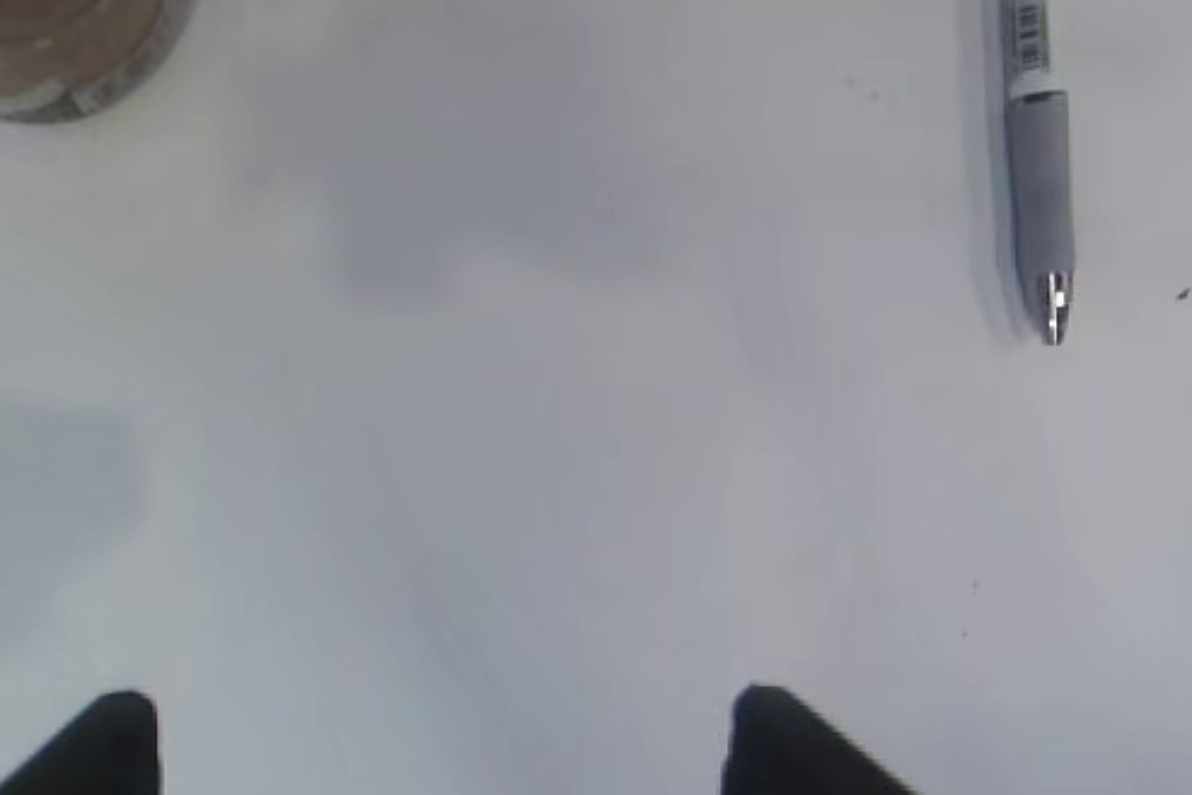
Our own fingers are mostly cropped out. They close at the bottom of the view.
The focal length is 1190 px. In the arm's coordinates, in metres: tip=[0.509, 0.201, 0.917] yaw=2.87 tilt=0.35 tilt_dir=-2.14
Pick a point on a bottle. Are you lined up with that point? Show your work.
Bottle: pixel (42, 18)
Going straight down, the gripper lands at: (365, 582)
Error right in the picture ≈ -0.056 m
Error up in the picture ≈ 0.100 m
Picture right, in the arm's axes = (cos(yaw), sin(yaw)) = (cos(2.87), sin(2.87)) = (-0.963, 0.268)
Picture up, in the arm's axes = (-sin(yaw), cos(yaw)) = (-0.268, -0.963)
Move = error right * picture right + error up * picture up = -0.056 * (-0.963, 0.268) + 0.100 * (-0.268, -0.963) = (0.027, -0.111) m
Goal = tip + move = (0.509, 0.201) + (0.027, -0.111) = (0.536, 0.090) m
Distance to move = sqrt(0.027^2 + (-0.111)^2) = 0.114 m
Lined up (within 0.02 m)? 0.114 >= 0.02, so no
